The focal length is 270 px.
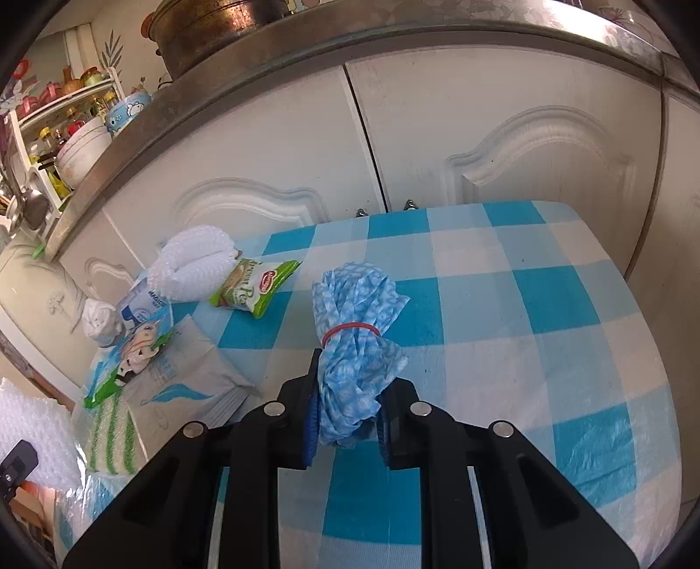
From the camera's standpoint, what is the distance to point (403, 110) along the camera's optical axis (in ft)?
0.646

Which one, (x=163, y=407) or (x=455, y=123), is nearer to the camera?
(x=163, y=407)

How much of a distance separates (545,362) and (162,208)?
1.401 feet

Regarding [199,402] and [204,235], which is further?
[204,235]

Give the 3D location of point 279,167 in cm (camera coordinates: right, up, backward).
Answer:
(-7.3, 12.5, -24.7)

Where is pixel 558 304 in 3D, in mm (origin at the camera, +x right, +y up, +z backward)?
(136, -9, -139)

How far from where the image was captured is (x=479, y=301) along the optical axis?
161 millimetres

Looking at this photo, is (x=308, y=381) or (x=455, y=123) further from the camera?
(x=455, y=123)

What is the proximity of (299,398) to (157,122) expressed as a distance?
286mm

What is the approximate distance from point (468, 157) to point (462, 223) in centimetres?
7.0

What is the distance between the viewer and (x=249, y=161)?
24.2cm

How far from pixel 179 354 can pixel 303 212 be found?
0.194m

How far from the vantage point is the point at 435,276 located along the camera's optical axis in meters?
0.187

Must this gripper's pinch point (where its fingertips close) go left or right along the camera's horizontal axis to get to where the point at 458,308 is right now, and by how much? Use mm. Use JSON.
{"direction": "right", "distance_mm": 67}

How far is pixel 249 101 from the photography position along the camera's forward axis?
195 millimetres

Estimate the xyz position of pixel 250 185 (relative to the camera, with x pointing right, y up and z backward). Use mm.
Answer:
(-110, 114, -263)

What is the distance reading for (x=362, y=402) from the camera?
0.083m

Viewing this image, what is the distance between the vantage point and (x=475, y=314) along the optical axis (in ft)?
0.512

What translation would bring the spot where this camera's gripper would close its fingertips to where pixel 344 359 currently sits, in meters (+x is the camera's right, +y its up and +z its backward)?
(-0.004, 0.011, 0.032)

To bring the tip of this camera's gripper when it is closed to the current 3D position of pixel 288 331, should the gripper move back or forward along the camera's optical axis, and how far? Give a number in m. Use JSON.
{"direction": "forward", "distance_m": 0.059}

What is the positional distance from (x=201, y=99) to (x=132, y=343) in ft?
0.725

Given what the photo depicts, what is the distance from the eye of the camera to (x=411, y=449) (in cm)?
6.6

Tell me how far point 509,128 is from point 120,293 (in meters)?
0.729

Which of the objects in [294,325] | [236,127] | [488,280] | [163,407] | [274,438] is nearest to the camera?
[274,438]

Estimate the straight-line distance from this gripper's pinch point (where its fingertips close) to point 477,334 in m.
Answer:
0.076

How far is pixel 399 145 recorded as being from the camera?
22.3cm

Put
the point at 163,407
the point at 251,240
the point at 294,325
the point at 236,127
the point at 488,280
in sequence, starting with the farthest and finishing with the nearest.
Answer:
the point at 251,240
the point at 236,127
the point at 294,325
the point at 488,280
the point at 163,407
